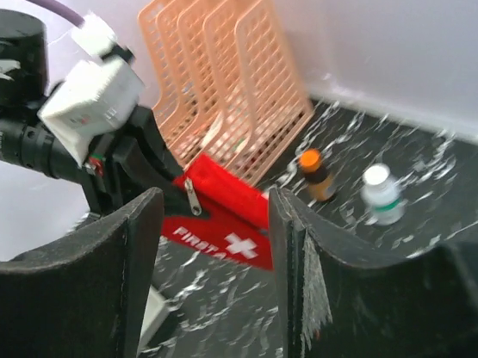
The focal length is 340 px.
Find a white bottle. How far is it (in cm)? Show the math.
Pixel: (380, 190)
Edge pixels: (365, 202), (398, 186)
Size in the image = sqrt((398 - 365)^2 + (202 - 186)^2) = 37 px
Real size: about 4.8 cm
Depth = focal length * real size / size in the image = 340 * 4.8 / 37 = 44.1 cm
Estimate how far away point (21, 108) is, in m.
0.258
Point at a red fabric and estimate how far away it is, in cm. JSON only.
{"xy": [236, 206], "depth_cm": 29.5}
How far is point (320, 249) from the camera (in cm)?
7.7
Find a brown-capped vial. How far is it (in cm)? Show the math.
Pixel: (320, 179)
Edge pixels: (306, 180), (330, 171)
Size in the image = sqrt((330 - 306)^2 + (180 - 171)^2) = 26 px
Real size: about 4.0 cm
Depth = focal length * real size / size in the image = 340 * 4.0 / 26 = 52.3 cm
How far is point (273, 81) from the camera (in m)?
0.591
